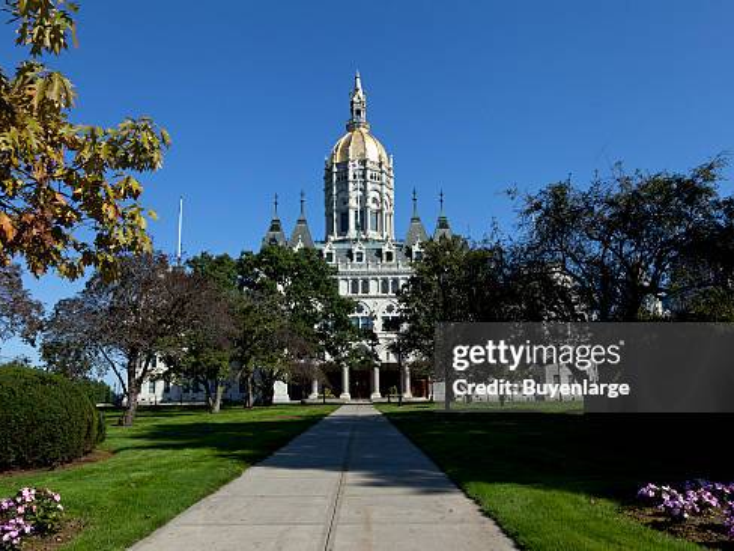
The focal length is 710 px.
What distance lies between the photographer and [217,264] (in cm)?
7057

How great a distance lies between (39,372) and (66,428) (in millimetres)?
1544

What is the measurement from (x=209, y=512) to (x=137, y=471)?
5.29 m

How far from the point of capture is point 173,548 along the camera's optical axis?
7.62m

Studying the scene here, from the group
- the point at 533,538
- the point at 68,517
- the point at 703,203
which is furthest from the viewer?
the point at 703,203

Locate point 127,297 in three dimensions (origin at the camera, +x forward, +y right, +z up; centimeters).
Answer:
(3224, -1103, -100)

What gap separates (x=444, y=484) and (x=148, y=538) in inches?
220

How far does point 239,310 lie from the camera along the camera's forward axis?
51499 millimetres

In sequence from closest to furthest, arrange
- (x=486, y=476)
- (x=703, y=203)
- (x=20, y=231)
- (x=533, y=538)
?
(x=20, y=231) → (x=533, y=538) → (x=486, y=476) → (x=703, y=203)

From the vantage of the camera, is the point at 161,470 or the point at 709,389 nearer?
the point at 161,470

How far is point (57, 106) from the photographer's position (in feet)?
18.4

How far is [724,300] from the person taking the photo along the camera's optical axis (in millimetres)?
22892

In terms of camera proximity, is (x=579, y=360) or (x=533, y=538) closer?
(x=533, y=538)

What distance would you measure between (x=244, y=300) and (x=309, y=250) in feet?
84.5

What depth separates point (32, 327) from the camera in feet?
124

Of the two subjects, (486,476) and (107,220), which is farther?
(486,476)

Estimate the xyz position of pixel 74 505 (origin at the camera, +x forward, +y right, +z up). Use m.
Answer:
(10.35, -4.32, -3.39)

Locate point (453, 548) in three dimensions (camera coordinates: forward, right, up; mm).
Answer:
(7584, 924, -2923)

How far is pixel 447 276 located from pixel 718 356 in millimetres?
28818

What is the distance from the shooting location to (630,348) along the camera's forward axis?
21.5 metres

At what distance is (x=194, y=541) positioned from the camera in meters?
7.96

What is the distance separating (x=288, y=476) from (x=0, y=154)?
9.47m

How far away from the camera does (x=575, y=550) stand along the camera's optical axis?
24.0 feet
